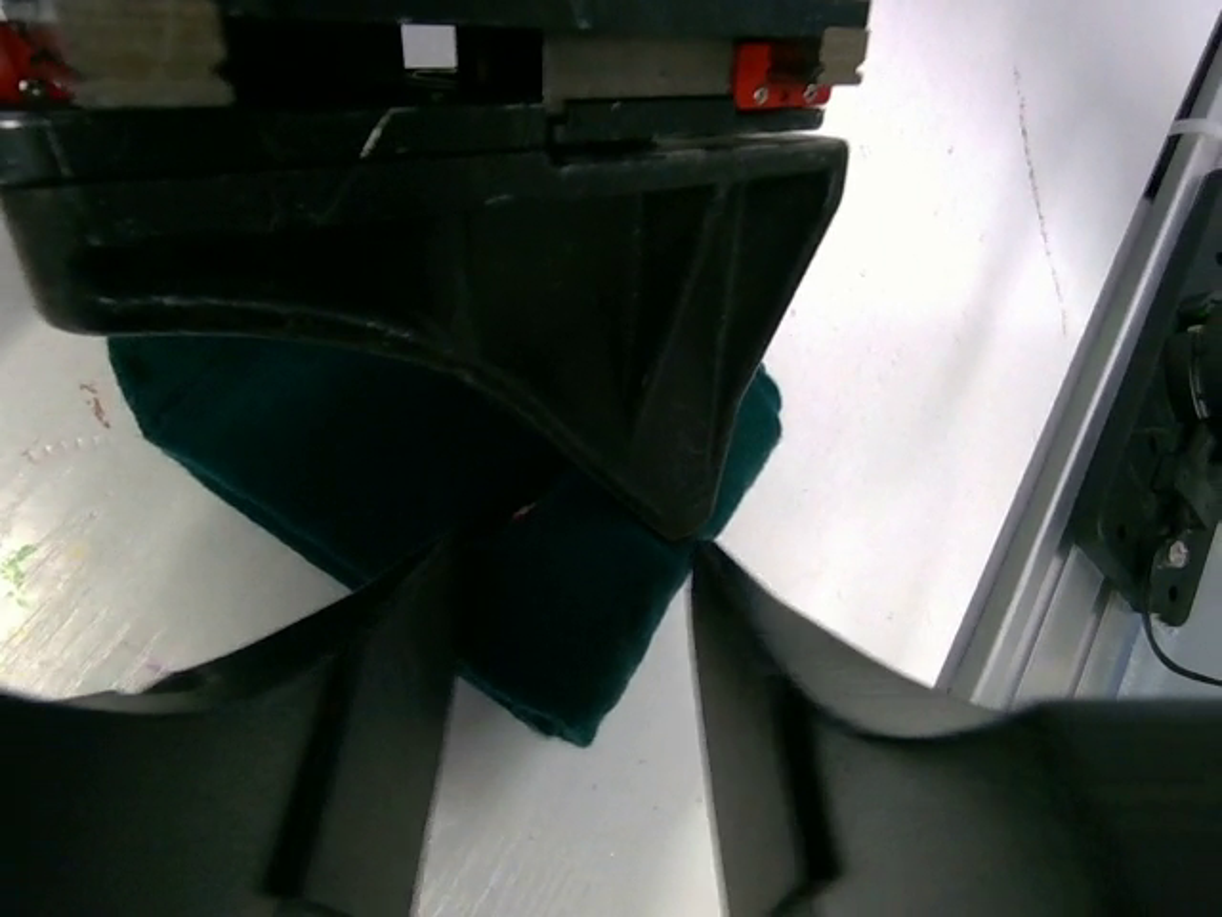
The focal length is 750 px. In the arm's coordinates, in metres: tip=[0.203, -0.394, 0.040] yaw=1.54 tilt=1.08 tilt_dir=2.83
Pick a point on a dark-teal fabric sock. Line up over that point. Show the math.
Dark-teal fabric sock: pixel (358, 457)
Where the gripper would land: (578, 552)
Offset right in the image ≈ -0.043 m
Offset up in the image ≈ 0.017 m
Image right, in the arm's axes = (cos(yaw), sin(yaw)) = (cos(1.54), sin(1.54)) = (0.031, 1.000)
Image up, in the arm's axes = (-sin(yaw), cos(yaw)) = (-1.000, 0.031)
Move = offset right × image right + offset up × image up = -0.043 × (0.031, 1.000) + 0.017 × (-1.000, 0.031) = (-0.018, -0.042) m
Goal = tip + move = (0.203, -0.394) + (-0.018, -0.042) = (0.185, -0.436) m
Distance to move = √((-0.018)² + (-0.042)²) = 0.046 m
Already lined up (within 0.02 m)? 0.046 ≥ 0.02, so no
